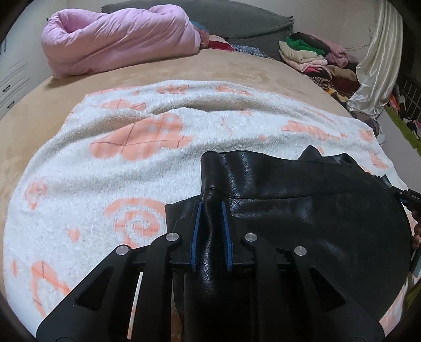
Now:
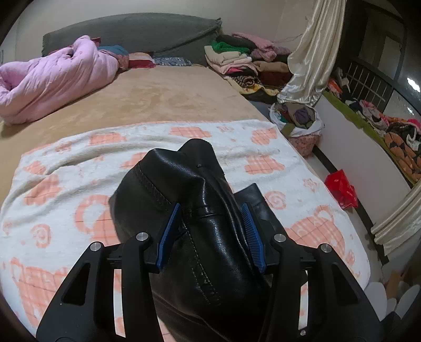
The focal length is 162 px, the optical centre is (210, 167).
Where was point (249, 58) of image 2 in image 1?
[325, 61]
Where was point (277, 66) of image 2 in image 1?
[348, 74]
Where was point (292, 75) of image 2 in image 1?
[360, 85]
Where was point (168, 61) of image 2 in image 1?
[245, 49]
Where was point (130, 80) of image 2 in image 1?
[218, 56]
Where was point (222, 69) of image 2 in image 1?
[301, 66]
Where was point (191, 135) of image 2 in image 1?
[324, 119]
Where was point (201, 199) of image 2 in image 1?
moved
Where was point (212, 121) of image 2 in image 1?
[328, 111]
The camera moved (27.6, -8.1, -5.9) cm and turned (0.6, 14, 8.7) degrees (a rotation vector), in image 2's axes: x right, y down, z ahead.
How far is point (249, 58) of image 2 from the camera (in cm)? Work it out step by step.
Match in image 1: (325, 61)
Lens distortion: too large to triangulate
Depth ≈ 124.5 cm
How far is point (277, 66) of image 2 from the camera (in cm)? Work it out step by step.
Match in image 1: (348, 74)
Lens distortion: too large to triangulate
Depth ≈ 133.7 cm
